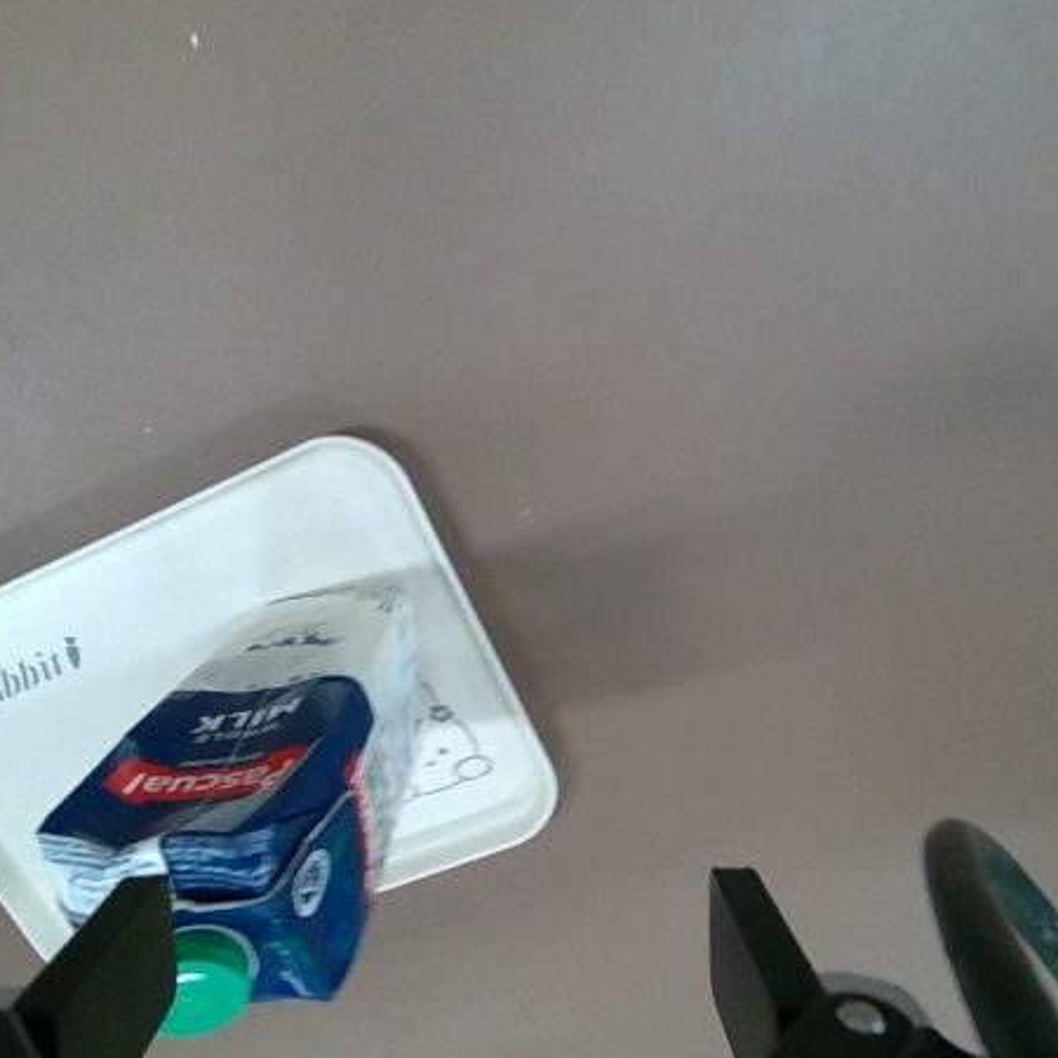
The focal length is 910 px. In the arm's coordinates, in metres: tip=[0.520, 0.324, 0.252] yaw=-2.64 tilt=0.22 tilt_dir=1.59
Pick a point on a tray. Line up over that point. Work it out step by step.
Tray: at (8, 692)
Spot straight below the gripper: (531, 511)
Offset right in the image ~ -0.257 m
Offset up in the image ~ -0.092 m
Image right, in the arm's axes = (cos(yaw), sin(yaw)) = (cos(-2.64), sin(-2.64)) = (-0.877, -0.481)
Image up, in the arm's axes = (-sin(yaw), cos(yaw)) = (0.481, -0.877)
Move = offset right * image right + offset up * image up = -0.257 * (-0.877, -0.481) + (-0.092) * (0.481, -0.877) = (0.181, 0.204) m
Target = tip + move = (0.520, 0.324) + (0.181, 0.204) = (0.701, 0.528) m
Length of the move = sqrt(0.181**2 + 0.204**2) = 0.273 m
Already lined up (within 0.02 m)? 0.273 >= 0.02, so no
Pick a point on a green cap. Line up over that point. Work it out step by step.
Green cap: at (217, 979)
Spot straight below the gripper: (531, 511)
Offset right in the image ~ -0.067 m
Offset up in the image ~ -0.066 m
Image right, in the arm's axes = (cos(yaw), sin(yaw)) = (cos(-2.64), sin(-2.64)) = (-0.877, -0.481)
Image up, in the arm's axes = (-sin(yaw), cos(yaw)) = (0.481, -0.877)
Move = offset right * image right + offset up * image up = -0.067 * (-0.877, -0.481) + (-0.066) * (0.481, -0.877) = (0.027, 0.090) m
Target = tip + move = (0.520, 0.324) + (0.027, 0.090) = (0.547, 0.414) m
Length of the move = sqrt(0.027**2 + 0.090**2) = 0.094 m
Already lined up (within 0.02 m)? 0.094 >= 0.02, so no
